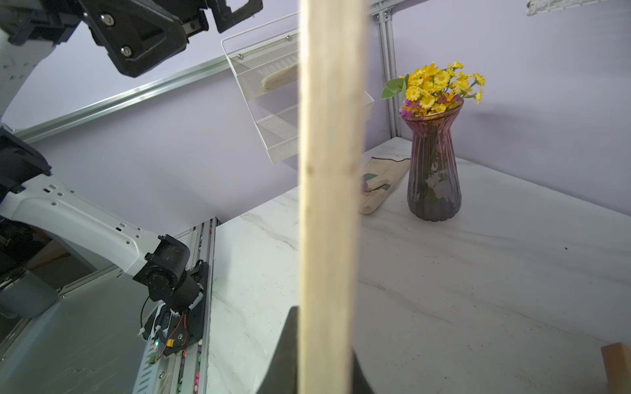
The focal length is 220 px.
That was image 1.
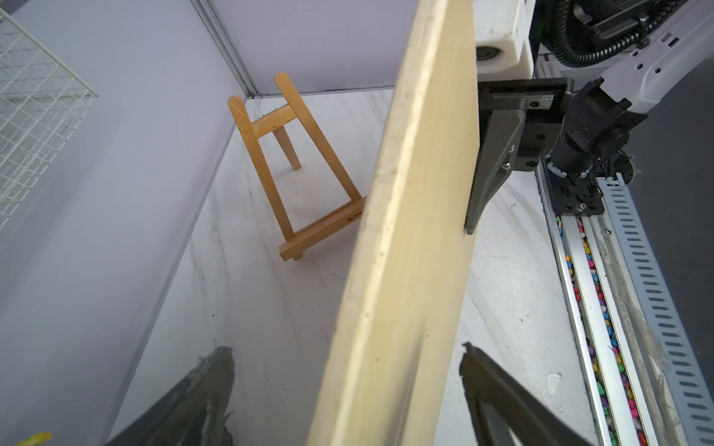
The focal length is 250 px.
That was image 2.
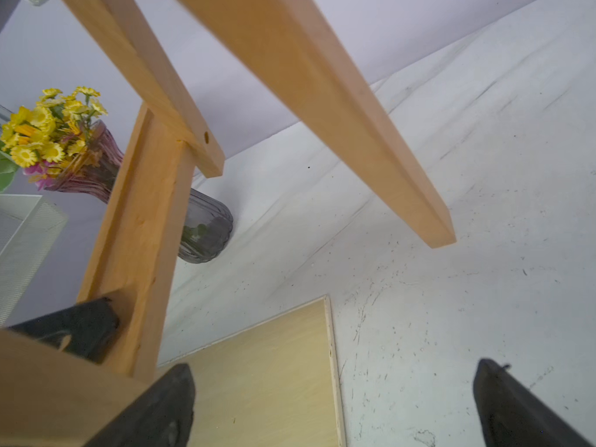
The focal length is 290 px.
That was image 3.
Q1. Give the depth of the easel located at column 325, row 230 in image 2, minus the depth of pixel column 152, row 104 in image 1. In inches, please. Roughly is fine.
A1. -5

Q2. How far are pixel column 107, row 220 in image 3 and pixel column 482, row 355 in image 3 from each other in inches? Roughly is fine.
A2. 10

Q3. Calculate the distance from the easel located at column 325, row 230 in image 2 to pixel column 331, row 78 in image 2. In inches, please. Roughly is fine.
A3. 20

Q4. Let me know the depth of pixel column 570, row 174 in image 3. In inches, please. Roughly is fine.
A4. 9

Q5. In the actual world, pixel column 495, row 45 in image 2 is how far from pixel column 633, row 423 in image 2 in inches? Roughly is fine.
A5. 18

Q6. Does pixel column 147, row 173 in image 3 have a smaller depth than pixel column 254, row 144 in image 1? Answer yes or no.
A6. yes

